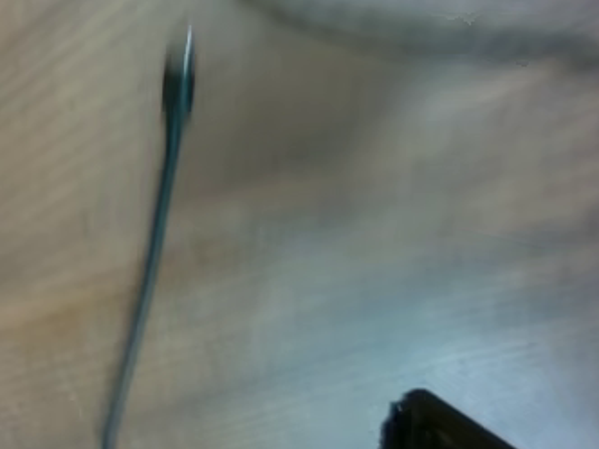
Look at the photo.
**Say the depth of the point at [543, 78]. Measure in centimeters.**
20.8 centimeters

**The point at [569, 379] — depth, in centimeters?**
24.2 centimeters

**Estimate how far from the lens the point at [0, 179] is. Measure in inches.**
8.6 inches

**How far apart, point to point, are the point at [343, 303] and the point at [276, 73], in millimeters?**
91 millimeters

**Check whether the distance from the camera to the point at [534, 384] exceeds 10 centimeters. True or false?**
True

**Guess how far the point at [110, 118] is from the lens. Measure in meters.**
0.210 meters

